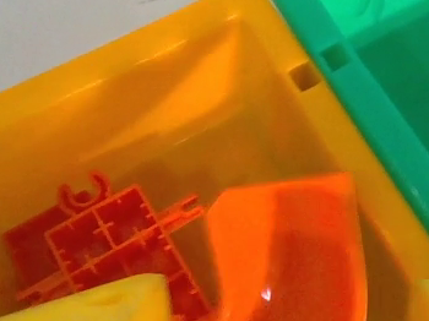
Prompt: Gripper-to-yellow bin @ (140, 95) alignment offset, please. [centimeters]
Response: left: 4.4 / up: 1.9

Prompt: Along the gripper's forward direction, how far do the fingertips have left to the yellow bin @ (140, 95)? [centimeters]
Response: 6.0

